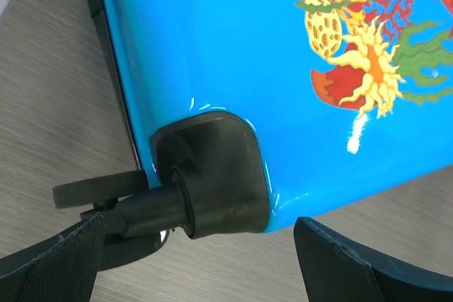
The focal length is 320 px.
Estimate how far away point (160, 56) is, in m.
0.167
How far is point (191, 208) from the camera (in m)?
0.160
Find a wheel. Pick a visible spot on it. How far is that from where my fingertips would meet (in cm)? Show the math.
Where the fingertips would meet: pixel (202, 217), depth: about 14.9 cm
Wheel: pixel (106, 188), depth: about 17.1 cm
Ahead = object depth - fingertip depth = 17.1 - 14.9 = 2.2 cm
Right of the fingertips: about -5.3 cm
Down from the fingertips: about -1.3 cm
Straight-line distance = sqrt(ahead^2 + right^2 + down^2) = sqrt(2.2^2 + (-5.3)^2 + (-1.3)^2) = 5.9 cm
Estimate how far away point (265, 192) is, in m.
0.166
